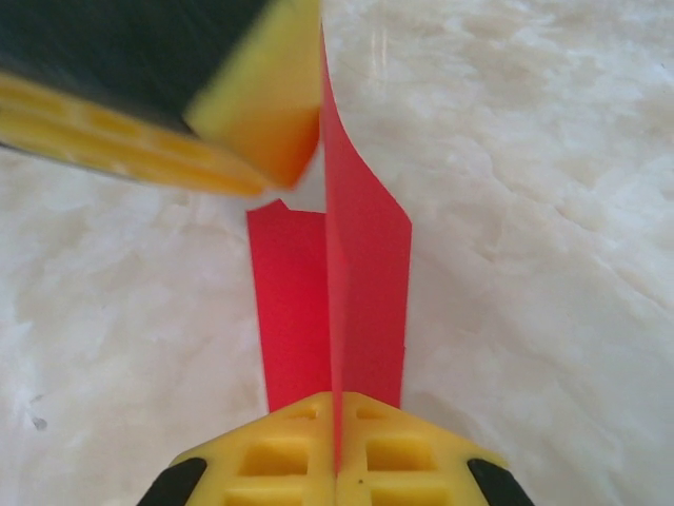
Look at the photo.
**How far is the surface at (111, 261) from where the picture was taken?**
About 179 mm.

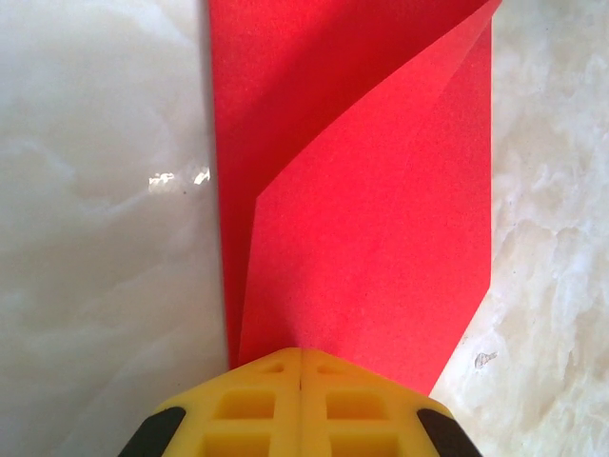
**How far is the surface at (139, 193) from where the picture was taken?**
About 72 mm.

